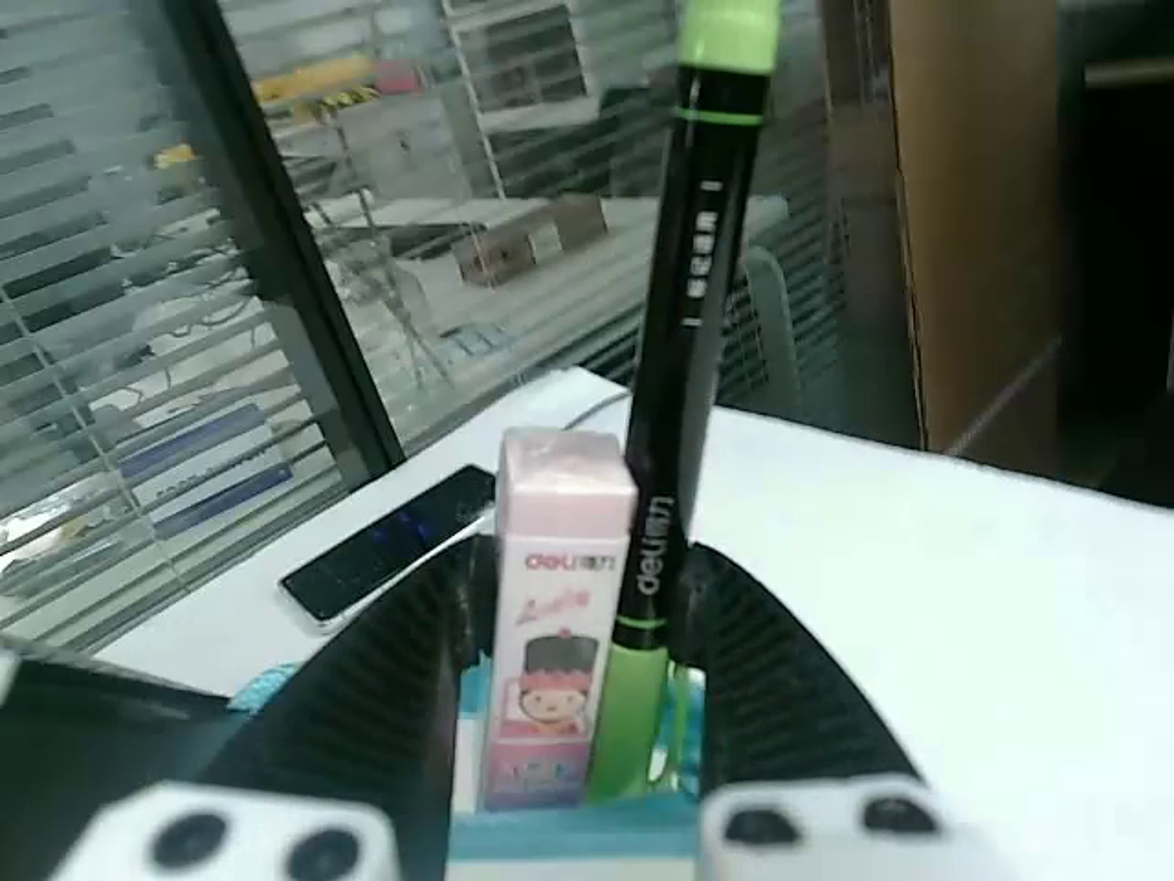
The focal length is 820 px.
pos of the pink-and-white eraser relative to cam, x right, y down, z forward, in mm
-8, 29, 130
